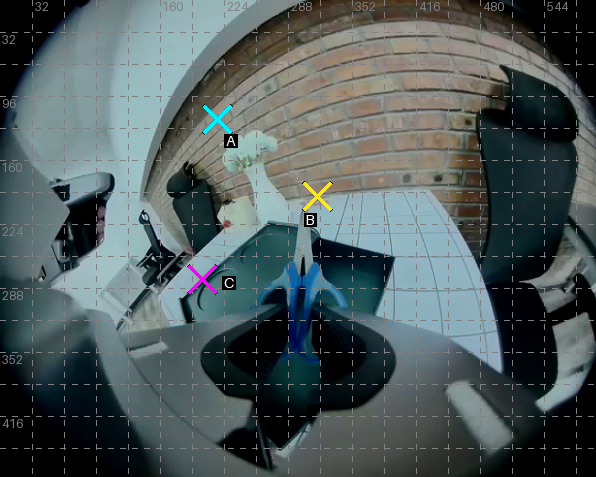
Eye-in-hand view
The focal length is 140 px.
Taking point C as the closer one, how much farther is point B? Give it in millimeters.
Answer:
317
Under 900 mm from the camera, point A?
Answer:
yes
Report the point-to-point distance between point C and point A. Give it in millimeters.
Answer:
694
